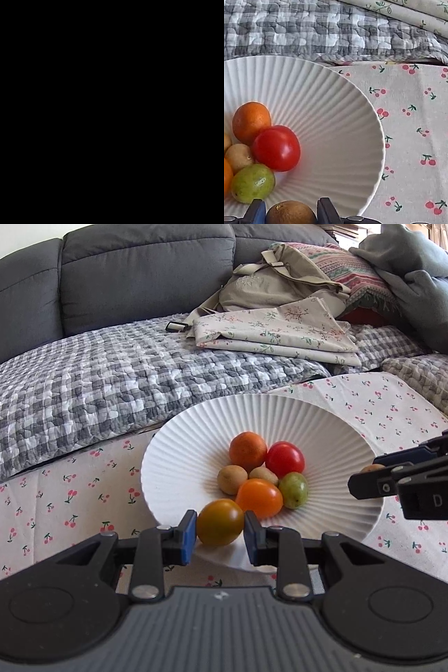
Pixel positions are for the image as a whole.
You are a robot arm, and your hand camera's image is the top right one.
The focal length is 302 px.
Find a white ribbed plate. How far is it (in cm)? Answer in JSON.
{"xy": [332, 105], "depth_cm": 26.3}
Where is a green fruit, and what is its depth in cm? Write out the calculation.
Pixel: (252, 183)
Edges: (236, 200), (268, 168)
Apparent size = sqrt((268 - 236)**2 + (200 - 168)**2) = 45 px
Physical size ~ 3.4 cm
Depth = focal length * physical size / apparent size = 302 * 3.4 / 45 = 22.8 cm
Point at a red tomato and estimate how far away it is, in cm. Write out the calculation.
Pixel: (275, 147)
Edges: (256, 136), (300, 159)
Apparent size = sqrt((300 - 256)**2 + (159 - 136)**2) = 50 px
Physical size ~ 3.9 cm
Depth = focal length * physical size / apparent size = 302 * 3.9 / 50 = 23.6 cm
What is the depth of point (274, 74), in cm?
29.4
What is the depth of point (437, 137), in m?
0.264
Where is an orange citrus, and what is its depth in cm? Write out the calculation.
Pixel: (251, 120)
Edges: (235, 137), (265, 106)
Apparent size = sqrt((265 - 235)**2 + (137 - 106)**2) = 43 px
Physical size ~ 3.7 cm
Depth = focal length * physical size / apparent size = 302 * 3.7 / 43 = 26.0 cm
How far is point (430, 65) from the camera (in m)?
0.304
